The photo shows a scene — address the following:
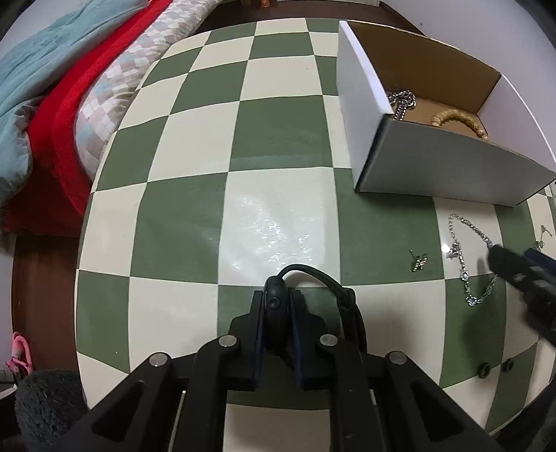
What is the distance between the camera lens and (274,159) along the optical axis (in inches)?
6.25

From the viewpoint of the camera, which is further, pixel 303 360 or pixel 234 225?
pixel 234 225

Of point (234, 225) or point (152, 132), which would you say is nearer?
point (234, 225)

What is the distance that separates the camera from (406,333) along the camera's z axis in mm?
112

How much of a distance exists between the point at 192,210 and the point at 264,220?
2.10 inches

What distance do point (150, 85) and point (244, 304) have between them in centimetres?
29.1

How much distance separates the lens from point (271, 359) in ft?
0.385

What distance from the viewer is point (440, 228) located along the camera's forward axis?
0.426ft

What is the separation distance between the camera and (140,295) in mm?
137

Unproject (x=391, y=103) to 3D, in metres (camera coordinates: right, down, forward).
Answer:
(0.102, -0.112, 0.164)

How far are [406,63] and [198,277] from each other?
0.243 m

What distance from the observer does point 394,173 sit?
0.383 feet

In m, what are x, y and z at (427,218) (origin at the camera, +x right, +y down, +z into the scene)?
(0.104, -0.007, 0.133)

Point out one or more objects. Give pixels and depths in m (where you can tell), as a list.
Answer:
- wooden bead bracelet (460,117)
- open cardboard box (454,172): 0.103 m
- silver chain bracelet (403,100)
- small earring (419,262): 0.125 m
- black wristband (275,301): 0.101 m
- checkered table (274,142): 0.163 m

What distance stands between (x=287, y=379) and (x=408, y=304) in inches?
3.44

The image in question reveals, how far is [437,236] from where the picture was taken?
12.9 centimetres

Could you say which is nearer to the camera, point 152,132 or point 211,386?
point 211,386

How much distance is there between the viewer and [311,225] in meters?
0.141
